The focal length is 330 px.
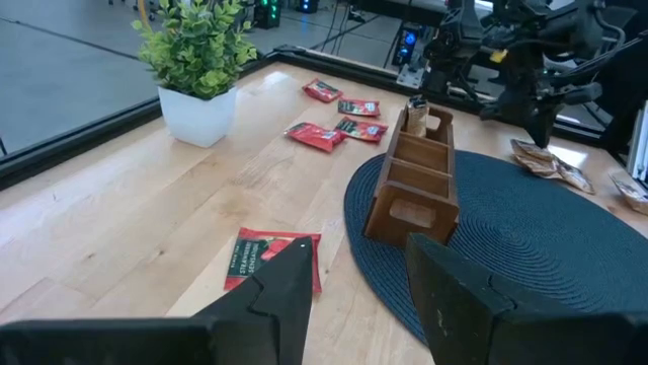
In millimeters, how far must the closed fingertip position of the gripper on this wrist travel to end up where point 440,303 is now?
37

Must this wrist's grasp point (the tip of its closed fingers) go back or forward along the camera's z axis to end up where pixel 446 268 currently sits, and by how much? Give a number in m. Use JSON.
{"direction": "back", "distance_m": 0.032}

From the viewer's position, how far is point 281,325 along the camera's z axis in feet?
0.208

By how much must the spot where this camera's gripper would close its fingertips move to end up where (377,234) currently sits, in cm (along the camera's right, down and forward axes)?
(3.9, 2.9, 21.3)

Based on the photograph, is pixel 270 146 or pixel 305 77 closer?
pixel 270 146

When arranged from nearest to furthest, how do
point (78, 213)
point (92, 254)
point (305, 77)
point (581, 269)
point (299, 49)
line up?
point (92, 254) < point (78, 213) < point (581, 269) < point (305, 77) < point (299, 49)

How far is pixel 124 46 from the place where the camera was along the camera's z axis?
295.2 centimetres

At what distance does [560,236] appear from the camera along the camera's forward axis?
38.4 cm

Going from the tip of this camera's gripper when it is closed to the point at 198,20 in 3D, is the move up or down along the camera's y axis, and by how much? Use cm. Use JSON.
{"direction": "up", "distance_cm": 18.8}

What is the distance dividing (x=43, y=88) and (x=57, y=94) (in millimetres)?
134

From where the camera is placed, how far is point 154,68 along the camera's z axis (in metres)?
0.356

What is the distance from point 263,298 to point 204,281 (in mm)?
218

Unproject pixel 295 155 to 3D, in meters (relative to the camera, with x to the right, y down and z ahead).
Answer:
(-0.042, -0.039, 0.433)

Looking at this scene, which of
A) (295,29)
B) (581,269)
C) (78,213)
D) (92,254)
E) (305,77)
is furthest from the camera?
(295,29)

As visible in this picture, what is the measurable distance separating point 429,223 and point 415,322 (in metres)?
0.090

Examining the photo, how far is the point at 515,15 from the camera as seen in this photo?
0.522 meters

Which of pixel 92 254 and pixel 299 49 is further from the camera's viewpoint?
pixel 299 49

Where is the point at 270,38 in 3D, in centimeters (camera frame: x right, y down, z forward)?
(-69.3, -182.8, 404.8)

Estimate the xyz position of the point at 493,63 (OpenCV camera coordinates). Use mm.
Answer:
(320, -234, 623)

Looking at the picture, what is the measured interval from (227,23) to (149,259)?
0.247 meters

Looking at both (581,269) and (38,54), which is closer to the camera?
(581,269)

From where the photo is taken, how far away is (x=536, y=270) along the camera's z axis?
13.00 inches

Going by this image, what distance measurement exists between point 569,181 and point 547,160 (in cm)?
4.5

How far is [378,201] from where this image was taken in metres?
0.305

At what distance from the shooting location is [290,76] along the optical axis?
2.242ft

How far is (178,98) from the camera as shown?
1.212 ft

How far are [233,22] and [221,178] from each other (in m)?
0.172
